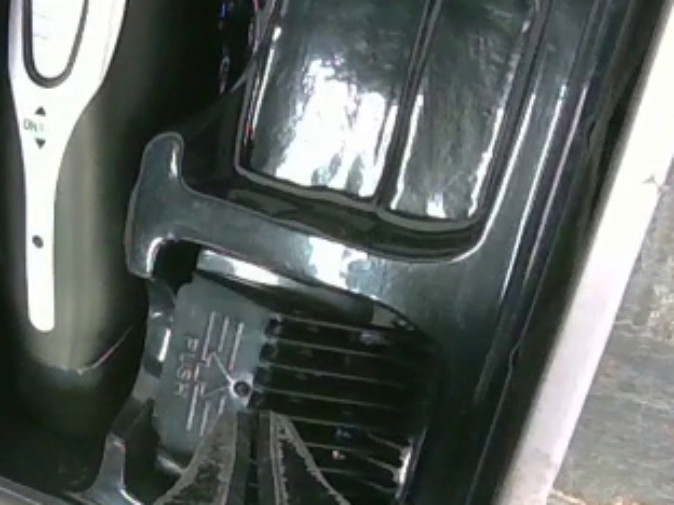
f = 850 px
What depth would a depth sensor at the camera report for the spot at (x=186, y=132) (cm)? Just the number.

14.6

Which is the far one, the spot at (x=275, y=5) or the spot at (x=543, y=149)?

spot at (x=275, y=5)

The spot at (x=48, y=128) is how far from the camera (cm)? Just the number.

15.2

Can you tell how far the spot at (x=186, y=119) is from the camera (cm)? Just the number.

15.1

From where this photo was taken, how far away is the spot at (x=452, y=480) (cm)? Just the number.

13.6

Give the depth of the spot at (x=268, y=253) relative to the camera. [cm] Just the number.

14.2

